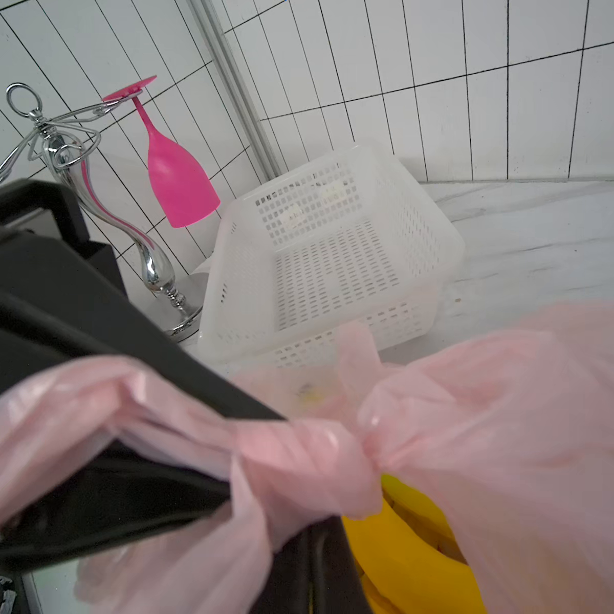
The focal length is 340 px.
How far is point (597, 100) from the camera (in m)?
0.411
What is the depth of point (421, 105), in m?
0.550
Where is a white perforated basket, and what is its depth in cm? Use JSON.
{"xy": [332, 255], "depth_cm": 55.9}
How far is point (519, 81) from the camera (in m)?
0.449
